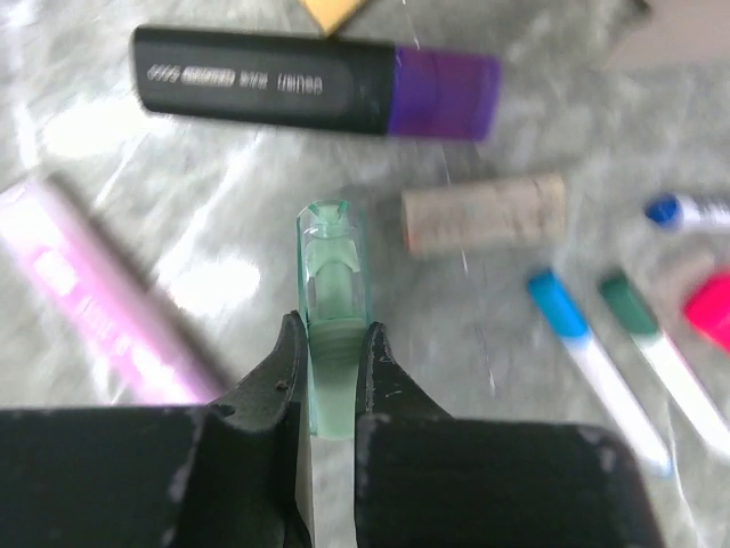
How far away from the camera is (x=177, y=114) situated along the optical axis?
0.13 m

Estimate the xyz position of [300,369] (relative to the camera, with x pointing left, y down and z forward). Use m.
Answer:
(0.014, 0.020, 0.099)

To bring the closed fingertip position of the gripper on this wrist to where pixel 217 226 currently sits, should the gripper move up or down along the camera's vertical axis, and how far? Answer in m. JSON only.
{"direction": "up", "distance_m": 0.035}

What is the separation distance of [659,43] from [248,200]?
0.15m

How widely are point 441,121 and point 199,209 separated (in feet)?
0.28

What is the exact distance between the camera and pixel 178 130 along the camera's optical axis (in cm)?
14.1

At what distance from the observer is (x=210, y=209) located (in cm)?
15.1

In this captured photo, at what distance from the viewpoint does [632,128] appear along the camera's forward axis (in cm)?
15.5

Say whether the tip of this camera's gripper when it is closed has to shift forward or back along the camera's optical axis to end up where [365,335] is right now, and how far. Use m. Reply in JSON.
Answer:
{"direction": "back", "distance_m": 0.021}

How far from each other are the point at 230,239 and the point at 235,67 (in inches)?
2.21

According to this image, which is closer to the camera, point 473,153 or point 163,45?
point 163,45

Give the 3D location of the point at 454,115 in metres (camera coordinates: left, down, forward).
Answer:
(-0.027, -0.048, 0.132)

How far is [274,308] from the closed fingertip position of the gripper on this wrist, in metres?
0.03

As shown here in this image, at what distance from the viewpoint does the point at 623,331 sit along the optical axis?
0.19 m

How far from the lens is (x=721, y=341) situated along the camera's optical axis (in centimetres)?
17.9

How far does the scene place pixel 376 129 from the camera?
132 millimetres

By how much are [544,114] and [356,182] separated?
68 millimetres

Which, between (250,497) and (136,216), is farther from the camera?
(136,216)

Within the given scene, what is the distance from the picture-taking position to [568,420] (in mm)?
203

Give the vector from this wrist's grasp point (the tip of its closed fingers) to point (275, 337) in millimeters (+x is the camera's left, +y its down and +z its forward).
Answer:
(28, 6, 22)

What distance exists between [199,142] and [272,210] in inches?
1.24

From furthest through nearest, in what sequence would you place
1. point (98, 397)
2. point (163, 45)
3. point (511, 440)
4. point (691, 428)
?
point (691, 428) → point (98, 397) → point (163, 45) → point (511, 440)

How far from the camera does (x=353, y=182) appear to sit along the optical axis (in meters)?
0.15

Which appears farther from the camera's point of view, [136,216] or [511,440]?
[136,216]

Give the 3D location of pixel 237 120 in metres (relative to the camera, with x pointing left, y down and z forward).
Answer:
(0.037, -0.046, 0.131)

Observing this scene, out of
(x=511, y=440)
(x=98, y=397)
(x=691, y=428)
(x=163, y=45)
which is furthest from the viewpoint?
(x=691, y=428)

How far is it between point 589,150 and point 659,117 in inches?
1.05
